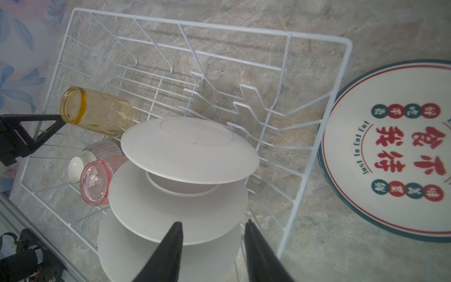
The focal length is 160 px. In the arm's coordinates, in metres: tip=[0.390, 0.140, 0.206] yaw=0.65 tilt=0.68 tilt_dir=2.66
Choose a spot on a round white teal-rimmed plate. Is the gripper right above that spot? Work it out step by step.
Round white teal-rimmed plate: pixel (390, 150)
Spot straight below the gripper: (247, 187)
Offset right in the picture: about 0.189 m
Offset up in the picture: about 0.054 m
Picture right, in the arm's axes = (cos(yaw), sin(yaw)) = (cos(0.65), sin(0.65)) = (0.796, 0.605)
Picture up, in the arm's axes = (-sin(yaw), cos(yaw)) = (-0.605, 0.796)
Move = offset right * picture right + offset up * picture up = 0.189 * (0.796, 0.605) + 0.054 * (-0.605, 0.796) = (0.118, 0.157) m
Goal = tip + move = (0.390, 0.140) + (0.118, 0.157) = (0.508, 0.297) m
Length of the move = sqrt(0.118^2 + 0.157^2) = 0.196 m
Lined up (within 0.02 m)? 0.196 >= 0.02, so no
